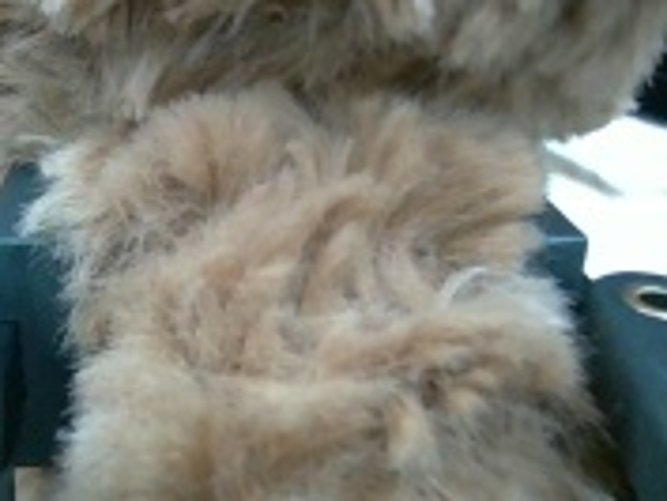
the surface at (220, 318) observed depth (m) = 0.071
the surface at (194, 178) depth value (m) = 0.076
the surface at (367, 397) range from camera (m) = 0.070
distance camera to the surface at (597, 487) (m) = 0.074
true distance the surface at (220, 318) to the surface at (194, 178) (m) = 0.014
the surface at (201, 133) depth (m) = 0.076
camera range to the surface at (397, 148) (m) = 0.079
